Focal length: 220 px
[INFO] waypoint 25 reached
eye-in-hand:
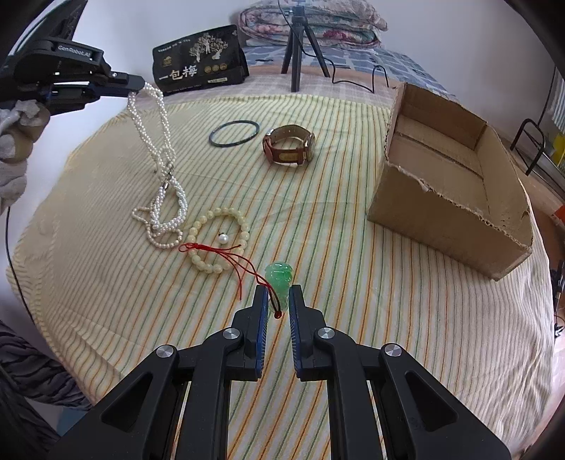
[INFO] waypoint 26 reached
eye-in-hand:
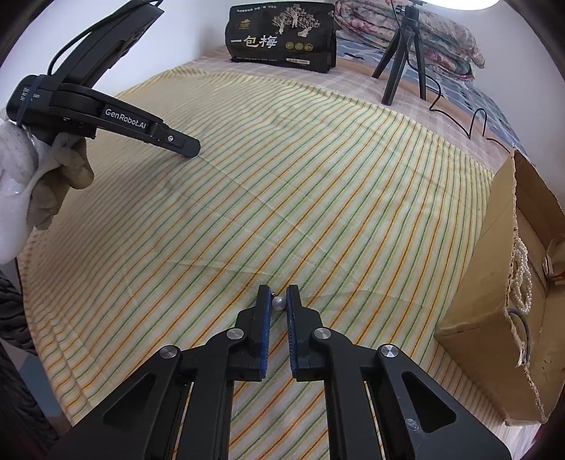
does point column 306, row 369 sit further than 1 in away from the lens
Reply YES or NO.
YES

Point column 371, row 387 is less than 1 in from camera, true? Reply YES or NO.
NO

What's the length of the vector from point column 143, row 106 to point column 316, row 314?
15.1 in

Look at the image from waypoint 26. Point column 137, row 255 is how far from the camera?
5.5 in

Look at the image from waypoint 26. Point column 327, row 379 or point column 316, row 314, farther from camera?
Point column 316, row 314

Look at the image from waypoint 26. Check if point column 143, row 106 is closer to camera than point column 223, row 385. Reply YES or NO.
NO

